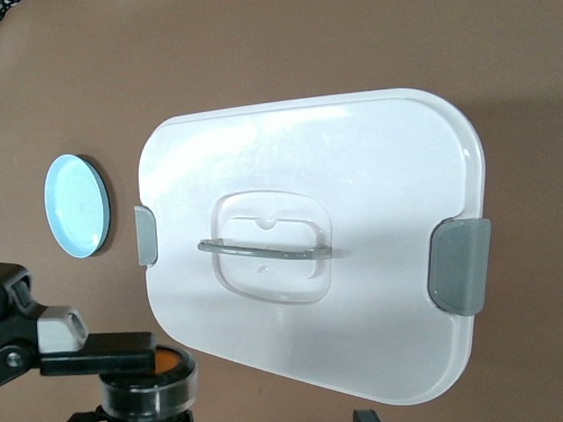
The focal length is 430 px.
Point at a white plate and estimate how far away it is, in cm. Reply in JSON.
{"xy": [76, 195], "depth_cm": 77.7}
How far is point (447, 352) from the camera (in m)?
0.307
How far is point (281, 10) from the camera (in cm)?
49.2
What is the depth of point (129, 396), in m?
0.141
